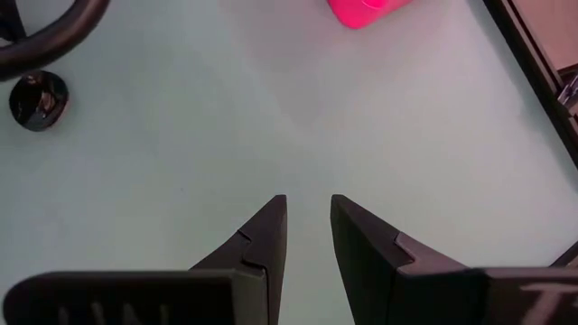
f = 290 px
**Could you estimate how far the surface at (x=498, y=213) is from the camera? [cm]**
Roughly 29.6 centimetres from the viewpoint.

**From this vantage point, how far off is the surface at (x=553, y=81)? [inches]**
It's roughly 12.7 inches from the lens.

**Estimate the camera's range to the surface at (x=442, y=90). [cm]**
Estimated at 29.9 centimetres.

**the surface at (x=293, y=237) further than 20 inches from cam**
No

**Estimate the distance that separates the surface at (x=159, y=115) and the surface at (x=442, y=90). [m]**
Best guess: 0.272 metres.

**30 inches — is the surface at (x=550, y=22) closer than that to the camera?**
Yes

